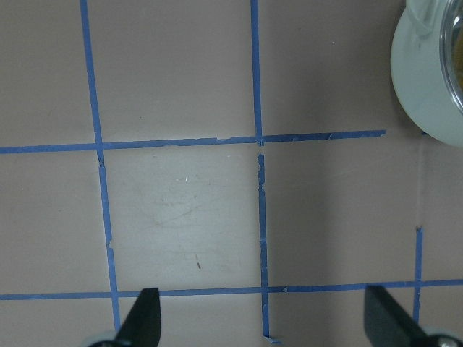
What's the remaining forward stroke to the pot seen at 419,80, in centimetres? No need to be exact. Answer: 25
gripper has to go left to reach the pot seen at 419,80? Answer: no
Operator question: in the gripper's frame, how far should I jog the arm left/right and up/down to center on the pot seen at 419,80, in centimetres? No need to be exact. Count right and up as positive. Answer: [21, 14]
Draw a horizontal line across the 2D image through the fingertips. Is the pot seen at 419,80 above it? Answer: yes
